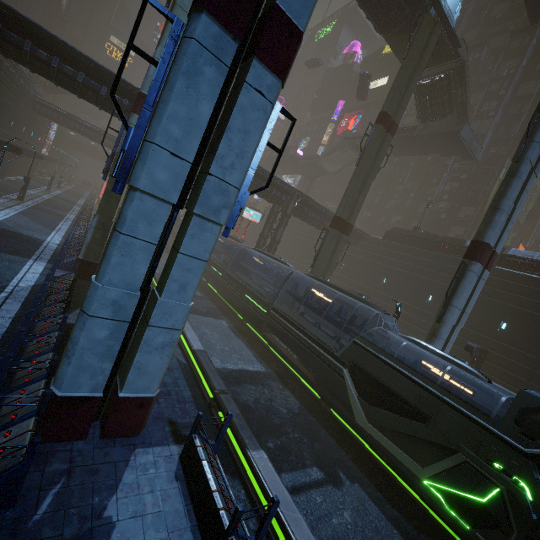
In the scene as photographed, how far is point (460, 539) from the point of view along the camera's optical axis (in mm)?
9094

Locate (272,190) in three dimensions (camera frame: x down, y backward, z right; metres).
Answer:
(-7.95, -26.94, 0.21)

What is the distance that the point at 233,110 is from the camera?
5637 millimetres

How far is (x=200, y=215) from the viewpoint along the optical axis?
5.96 metres

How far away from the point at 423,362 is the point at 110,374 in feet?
34.5

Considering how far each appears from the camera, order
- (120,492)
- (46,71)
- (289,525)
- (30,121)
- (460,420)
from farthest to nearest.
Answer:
(30,121) → (46,71) → (460,420) → (289,525) → (120,492)

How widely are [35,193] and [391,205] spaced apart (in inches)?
2093

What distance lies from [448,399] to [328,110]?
77.0m

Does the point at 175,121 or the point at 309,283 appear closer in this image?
the point at 175,121

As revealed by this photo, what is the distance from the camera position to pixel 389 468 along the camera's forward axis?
1127cm

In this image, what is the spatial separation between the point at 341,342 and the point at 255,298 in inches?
275

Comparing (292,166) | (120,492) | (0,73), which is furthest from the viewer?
(292,166)

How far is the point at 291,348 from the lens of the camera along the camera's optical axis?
51.9ft

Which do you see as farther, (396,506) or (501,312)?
(501,312)

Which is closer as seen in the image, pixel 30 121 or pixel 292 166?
pixel 30 121

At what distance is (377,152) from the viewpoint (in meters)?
22.6

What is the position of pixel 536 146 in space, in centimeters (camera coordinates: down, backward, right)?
(-611, -1335, 1316)

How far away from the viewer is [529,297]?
856 inches

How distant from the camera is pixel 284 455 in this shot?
32.3 ft

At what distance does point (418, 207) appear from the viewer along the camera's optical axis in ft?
142

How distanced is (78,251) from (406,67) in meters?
27.5

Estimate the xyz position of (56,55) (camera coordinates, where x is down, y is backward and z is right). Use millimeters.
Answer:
(-13297, -16719, -13192)

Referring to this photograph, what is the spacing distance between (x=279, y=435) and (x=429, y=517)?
19.2 ft
